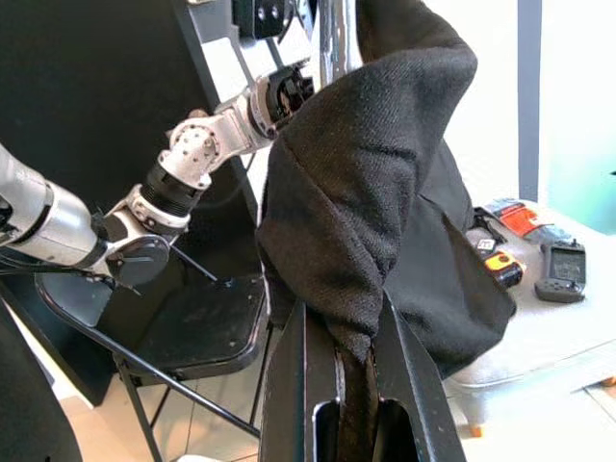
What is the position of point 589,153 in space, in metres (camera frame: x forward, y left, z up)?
(1.163, -0.850, 0.219)

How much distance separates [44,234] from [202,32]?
81.7 centimetres

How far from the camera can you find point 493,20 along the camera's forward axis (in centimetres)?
100.3

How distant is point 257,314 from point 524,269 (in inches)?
26.02

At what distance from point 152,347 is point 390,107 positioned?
1109 mm

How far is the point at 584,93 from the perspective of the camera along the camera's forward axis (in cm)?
108.5

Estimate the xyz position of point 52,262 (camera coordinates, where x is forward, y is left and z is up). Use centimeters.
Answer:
(37.6, 25.2, -3.6)

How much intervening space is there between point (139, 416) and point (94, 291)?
36.3cm

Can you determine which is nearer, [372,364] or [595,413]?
[372,364]

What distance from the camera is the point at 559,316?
778 mm

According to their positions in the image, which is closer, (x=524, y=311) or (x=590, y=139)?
(x=524, y=311)

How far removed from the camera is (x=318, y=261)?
0.08m

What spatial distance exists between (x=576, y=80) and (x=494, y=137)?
0.837ft

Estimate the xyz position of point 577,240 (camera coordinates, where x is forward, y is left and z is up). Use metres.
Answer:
(0.938, -0.658, -0.036)

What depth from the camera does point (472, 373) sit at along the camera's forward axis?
0.75 metres

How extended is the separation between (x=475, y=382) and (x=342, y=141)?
801 mm

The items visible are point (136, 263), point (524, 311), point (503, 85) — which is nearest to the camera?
point (136, 263)

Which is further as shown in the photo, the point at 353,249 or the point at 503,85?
the point at 503,85

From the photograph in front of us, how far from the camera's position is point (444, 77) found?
0.296 ft

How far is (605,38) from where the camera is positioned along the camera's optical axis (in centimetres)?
102.7

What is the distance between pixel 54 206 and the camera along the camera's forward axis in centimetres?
35.2

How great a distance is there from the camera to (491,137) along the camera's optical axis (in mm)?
1123

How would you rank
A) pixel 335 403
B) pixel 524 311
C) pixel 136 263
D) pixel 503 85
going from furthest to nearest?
pixel 503 85 > pixel 524 311 > pixel 136 263 > pixel 335 403
